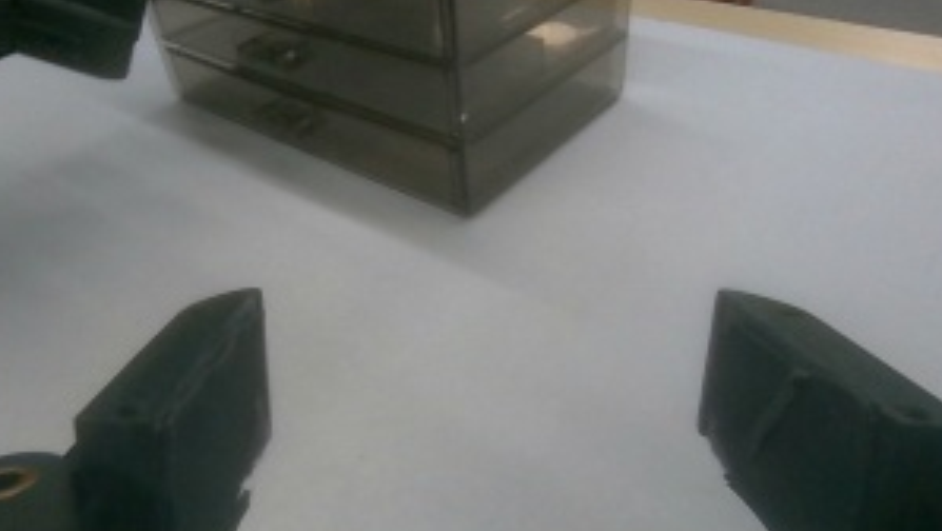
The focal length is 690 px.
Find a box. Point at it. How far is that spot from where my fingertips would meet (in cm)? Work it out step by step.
Where the fingertips would meet: at (479, 327), depth ≈ 11.2 cm
Box: at (399, 36), depth ≈ 26.7 cm
Ahead = object depth − fingertip depth = 26.7 − 11.2 = 15.5 cm
Right of the fingertips ≈ -1.9 cm
Down from the fingertips ≈ -10.4 cm
Total distance = √(ahead² + right² + down²) = √(15.5² + (-1.9)² + (-10.4)²) = 18.8 cm
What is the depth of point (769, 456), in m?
0.08
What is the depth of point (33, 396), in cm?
25.3
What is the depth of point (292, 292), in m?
0.28
